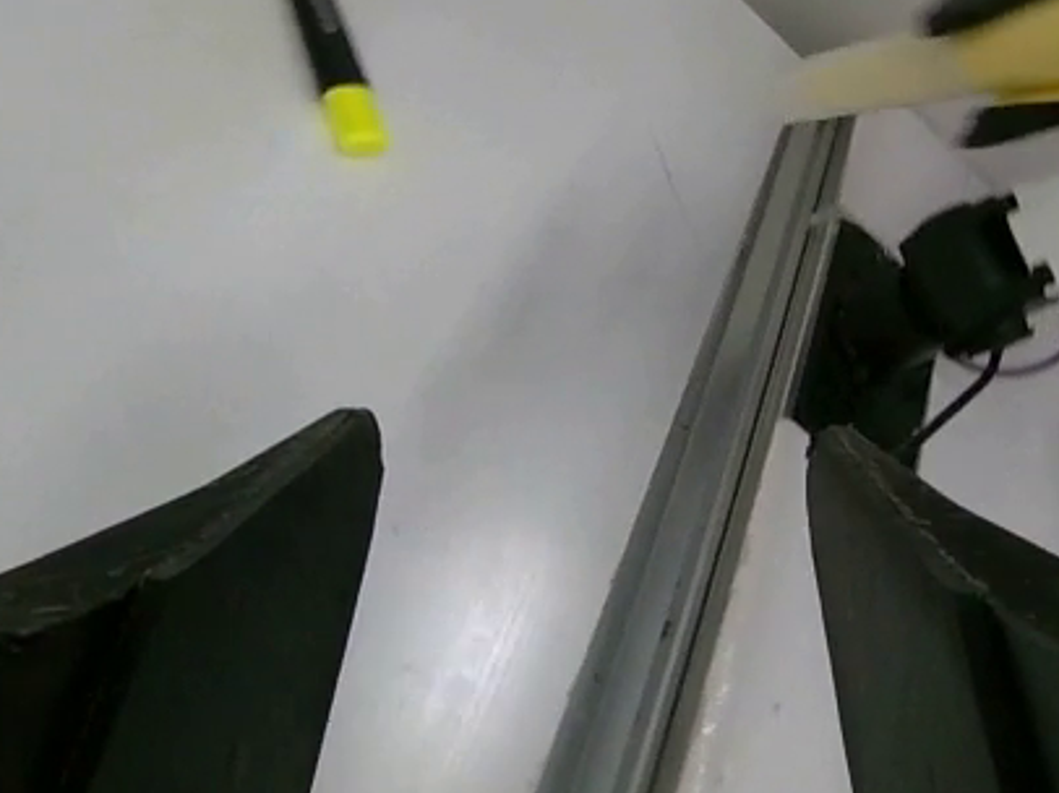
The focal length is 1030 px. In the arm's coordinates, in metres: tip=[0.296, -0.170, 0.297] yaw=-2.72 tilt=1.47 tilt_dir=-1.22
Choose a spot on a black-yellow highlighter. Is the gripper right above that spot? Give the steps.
Black-yellow highlighter: at (348, 97)
Where the gripper would land: (92, 735)
Offset right in the image ≈ 0.034 m
Offset up in the image ≈ 0.305 m
Image right, in the arm's axes = (cos(yaw), sin(yaw)) = (cos(-2.72), sin(-2.72)) = (-0.912, -0.409)
Image up, in the arm's axes = (-sin(yaw), cos(yaw)) = (0.409, -0.912)
Move = offset right × image right + offset up × image up = 0.034 × (-0.912, -0.409) + 0.305 × (0.409, -0.912) = (0.094, -0.292) m
New position = tip + move = (0.296, -0.170) + (0.094, -0.292) = (0.390, -0.462) m
Distance to move = √(0.094² + (-0.292)²) = 0.307 m
Lined up (within 0.02 m)? 0.307 ≥ 0.02, so no
